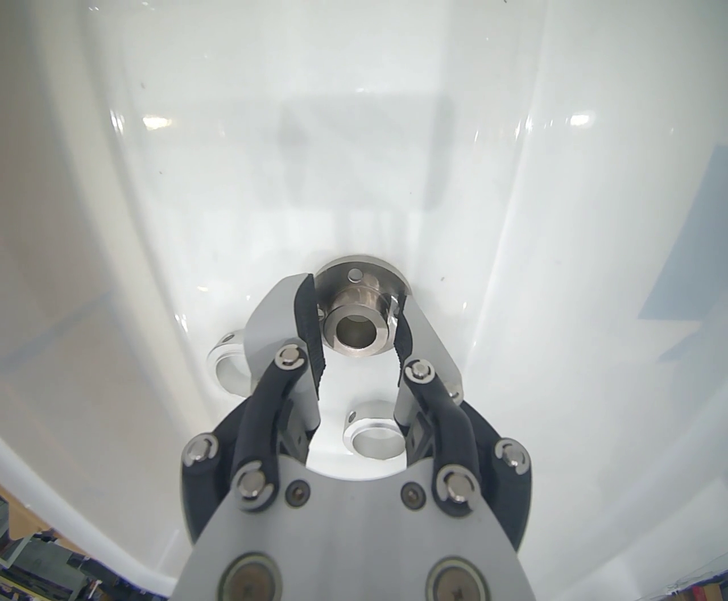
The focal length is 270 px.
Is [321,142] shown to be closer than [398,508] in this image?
No

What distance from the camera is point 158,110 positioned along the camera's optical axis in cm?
10.6

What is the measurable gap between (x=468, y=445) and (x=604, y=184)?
0.394 ft

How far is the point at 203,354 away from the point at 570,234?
210 millimetres

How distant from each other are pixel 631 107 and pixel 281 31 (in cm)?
13.3

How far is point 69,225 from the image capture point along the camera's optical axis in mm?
124

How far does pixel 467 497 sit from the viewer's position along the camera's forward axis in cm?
5.7

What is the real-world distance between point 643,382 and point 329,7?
25.6cm

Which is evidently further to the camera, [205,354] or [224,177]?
[205,354]

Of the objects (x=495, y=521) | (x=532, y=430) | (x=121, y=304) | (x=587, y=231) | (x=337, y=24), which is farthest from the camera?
(x=532, y=430)

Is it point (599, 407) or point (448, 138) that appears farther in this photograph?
point (599, 407)

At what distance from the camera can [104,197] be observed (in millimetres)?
125

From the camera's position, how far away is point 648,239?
0.376ft

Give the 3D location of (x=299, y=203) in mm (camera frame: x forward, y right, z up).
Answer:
(121, -25, 45)

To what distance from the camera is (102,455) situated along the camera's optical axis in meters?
0.14

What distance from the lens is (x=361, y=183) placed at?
4.52 inches

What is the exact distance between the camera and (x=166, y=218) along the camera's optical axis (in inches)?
5.06

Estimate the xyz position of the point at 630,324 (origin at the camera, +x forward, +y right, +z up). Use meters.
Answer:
(0.137, 0.149, -0.011)

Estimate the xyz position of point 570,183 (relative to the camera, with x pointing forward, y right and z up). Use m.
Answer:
(0.108, 0.090, 0.050)

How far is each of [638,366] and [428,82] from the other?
19.4 centimetres

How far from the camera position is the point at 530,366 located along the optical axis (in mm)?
156

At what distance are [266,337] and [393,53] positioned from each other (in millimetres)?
111

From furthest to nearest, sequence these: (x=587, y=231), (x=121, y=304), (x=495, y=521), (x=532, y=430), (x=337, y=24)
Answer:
(x=532, y=430) → (x=121, y=304) → (x=587, y=231) → (x=337, y=24) → (x=495, y=521)
